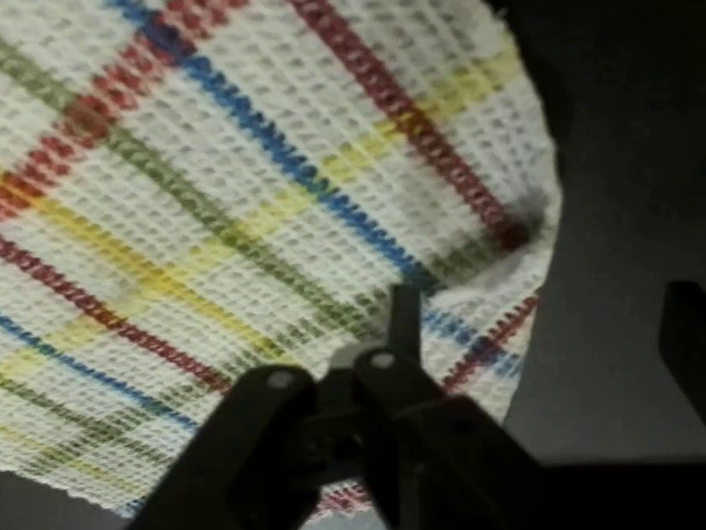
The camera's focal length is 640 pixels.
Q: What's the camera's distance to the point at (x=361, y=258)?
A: Approximately 17.5 centimeters.
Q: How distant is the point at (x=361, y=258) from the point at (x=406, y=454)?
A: Approximately 8.4 centimeters.
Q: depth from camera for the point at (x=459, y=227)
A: Approximately 16.4 centimeters.
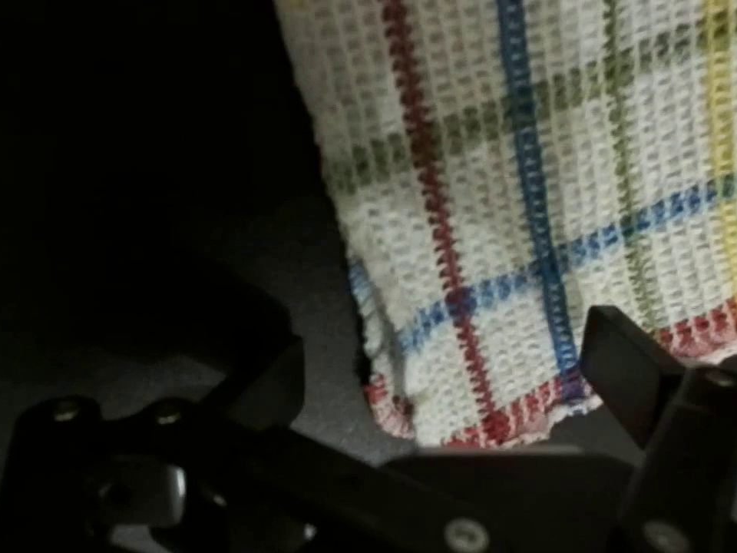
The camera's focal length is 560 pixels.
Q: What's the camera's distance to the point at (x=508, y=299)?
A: Approximately 16.0 centimeters.
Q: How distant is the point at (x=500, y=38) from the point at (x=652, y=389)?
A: Approximately 8.9 centimeters.
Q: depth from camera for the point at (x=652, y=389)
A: Approximately 13.2 centimeters.
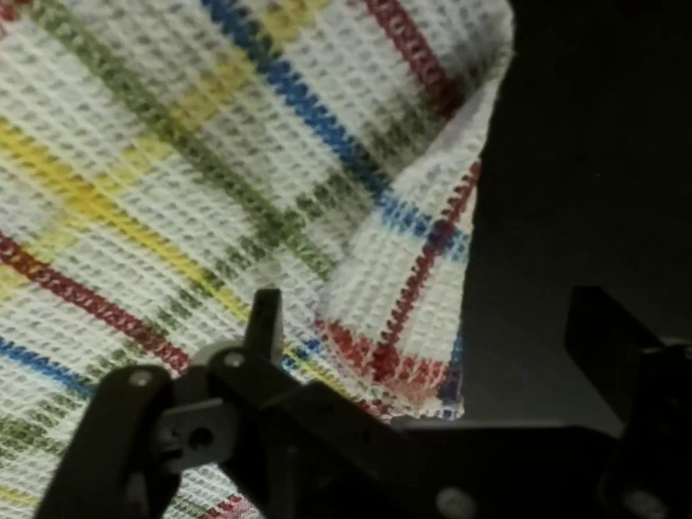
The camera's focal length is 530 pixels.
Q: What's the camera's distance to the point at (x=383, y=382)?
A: Approximately 15.7 centimeters.
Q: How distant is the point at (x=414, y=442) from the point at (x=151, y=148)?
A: Approximately 9.4 centimeters.
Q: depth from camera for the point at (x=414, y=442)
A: Approximately 8.3 centimeters.
